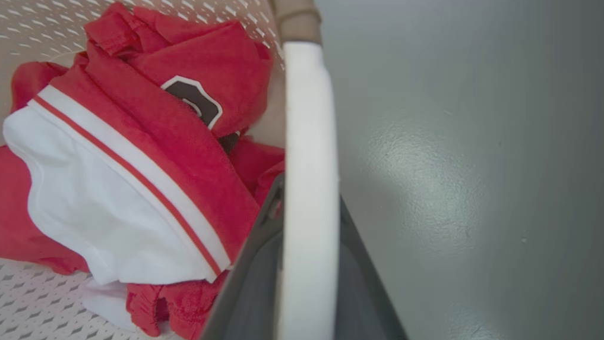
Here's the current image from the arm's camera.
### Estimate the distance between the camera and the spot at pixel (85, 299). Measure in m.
approx. 0.196 metres

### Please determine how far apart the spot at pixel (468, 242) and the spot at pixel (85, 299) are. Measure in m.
approx. 0.270 metres

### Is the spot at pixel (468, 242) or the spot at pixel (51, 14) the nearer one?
the spot at pixel (51, 14)

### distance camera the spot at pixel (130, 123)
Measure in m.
approx. 0.153 metres

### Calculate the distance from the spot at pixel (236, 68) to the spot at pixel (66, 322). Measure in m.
approx. 0.193 metres

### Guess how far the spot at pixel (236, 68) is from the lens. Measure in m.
approx. 0.161 metres

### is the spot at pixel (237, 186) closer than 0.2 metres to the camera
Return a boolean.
true

